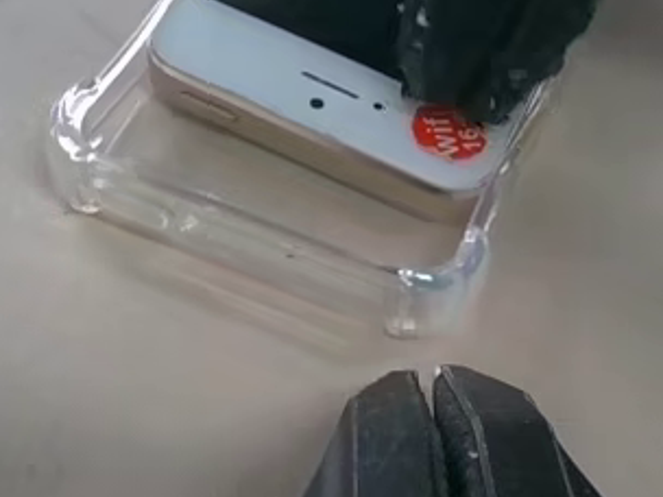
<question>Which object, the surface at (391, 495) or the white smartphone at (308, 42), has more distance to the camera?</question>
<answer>the white smartphone at (308, 42)</answer>
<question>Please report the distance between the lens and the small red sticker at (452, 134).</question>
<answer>~12.1 centimetres</answer>
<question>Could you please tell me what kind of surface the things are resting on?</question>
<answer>A plain, light beige surface</answer>
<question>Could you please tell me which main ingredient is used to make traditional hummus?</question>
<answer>Chickpeas</answer>
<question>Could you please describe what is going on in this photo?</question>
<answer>A white and gold smartphone is lying partly inside a clear plastic case, and a dark, blocky object covers part of its top. There is a round red sticker with white writing on the phone. Two dark gripper fingers reach in from the bottom edge of the view.</answer>
